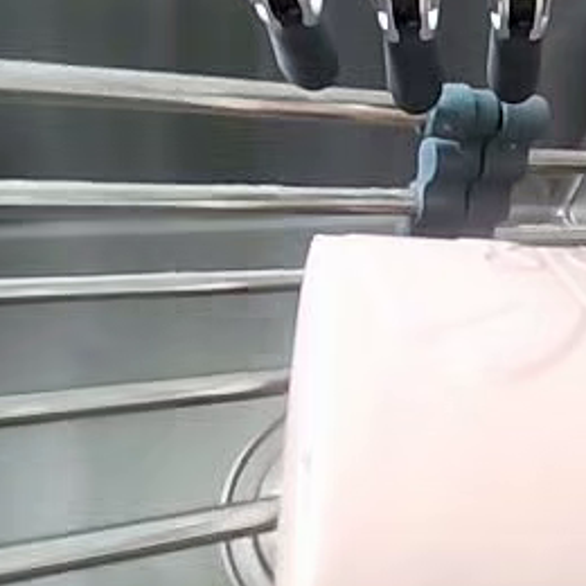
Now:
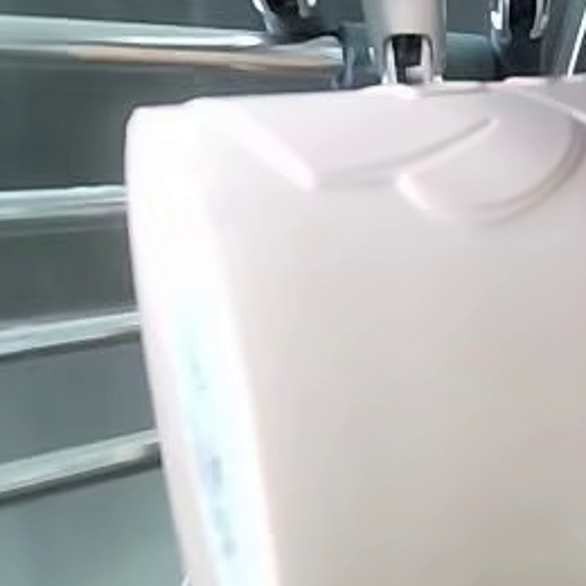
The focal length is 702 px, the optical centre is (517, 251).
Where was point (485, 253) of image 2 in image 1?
[472, 479]
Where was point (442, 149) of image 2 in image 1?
[458, 381]
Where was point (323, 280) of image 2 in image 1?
[359, 497]
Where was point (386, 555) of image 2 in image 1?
out of view
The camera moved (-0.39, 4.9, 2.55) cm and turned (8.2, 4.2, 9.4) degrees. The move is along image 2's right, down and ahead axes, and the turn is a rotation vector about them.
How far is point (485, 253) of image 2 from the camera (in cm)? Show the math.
Match in image 1: (472, 479)
Lens distortion: small
Without the rotation = (472, 479) rotated by (-8.2, -4.2, -9.4) degrees = (465, 607)
Parallax in y = 607 - 253 = 354 px
Pixels from centre = 607 - 251 = 356 px
Depth = (focal length * move down - pixels from centre * move ahead) / parallax = (702 * 4.9 - 356 * 2.55) / 354 = (3439.8 - 907.8) / 354 = 2532 / 354 = 7.2 cm
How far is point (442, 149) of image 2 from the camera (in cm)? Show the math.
Match in image 1: (458, 381)
Lens distortion: small
Without the rotation = (458, 381) rotated by (-8.2, -4.2, -9.4) degrees = (434, 502)
Parallax in y = 502 - 149 = 353 px
Pixels from centre = 502 - 251 = 251 px
Depth = (focal length * move down - pixels from centre * move ahead) / parallax = (702 * 4.9 - 251 * 2.55) / 353 = (3439.8 - 640.05) / 353 = 2799.75 / 353 = 7.9 cm
